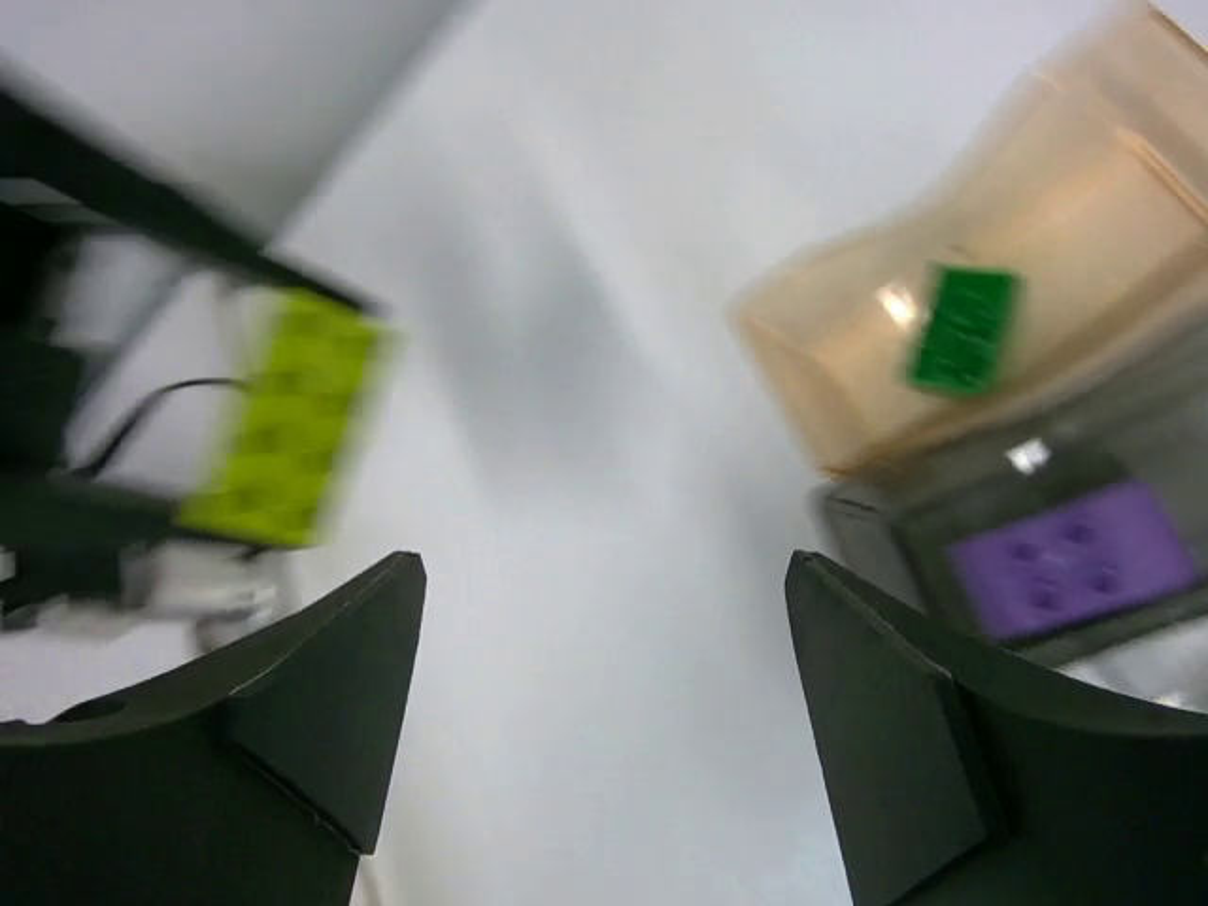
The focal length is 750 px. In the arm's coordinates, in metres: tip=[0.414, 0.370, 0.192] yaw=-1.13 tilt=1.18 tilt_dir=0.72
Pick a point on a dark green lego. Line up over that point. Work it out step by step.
Dark green lego: pixel (957, 357)
Going straight down, the gripper lands at: (871, 605)
Error right in the picture ≈ 0.048 m
Error up in the picture ≈ 0.091 m
Picture right, in the arm's axes = (cos(yaw), sin(yaw)) = (cos(-1.13), sin(-1.13)) = (0.427, -0.904)
Picture up, in the arm's axes = (-sin(yaw), cos(yaw)) = (0.904, 0.427)
Move = error right × picture right + error up × picture up = 0.048 × (0.427, -0.904) + 0.091 × (0.904, 0.427) = (0.103, -0.005) m
Target = tip + move = (0.414, 0.370) + (0.103, -0.005) = (0.517, 0.365) m
Length of the move = √(0.103² + (-0.005)²) = 0.103 m
Lined up before the move (within 0.02 m)? 0.103 ≥ 0.02, so no
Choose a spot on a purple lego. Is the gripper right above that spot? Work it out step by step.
Purple lego: pixel (1101, 555)
Going straight down, the gripper lands at: (871, 605)
Error right in the picture ≈ 0.084 m
Error up in the picture ≈ 0.010 m
Picture right, in the arm's axes = (cos(yaw), sin(yaw)) = (cos(-1.13), sin(-1.13)) = (0.427, -0.904)
Picture up, in the arm's axes = (-sin(yaw), cos(yaw)) = (0.904, 0.427)
Move = error right × picture right + error up × picture up = 0.084 × (0.427, -0.904) + 0.010 × (0.904, 0.427) = (0.045, -0.072) m
Target = tip + move = (0.414, 0.370) + (0.045, -0.072) = (0.459, 0.298) m
Length of the move = √(0.045² + (-0.072)²) = 0.085 m
Lined up (within 0.02 m)? 0.085 ≥ 0.02, so no
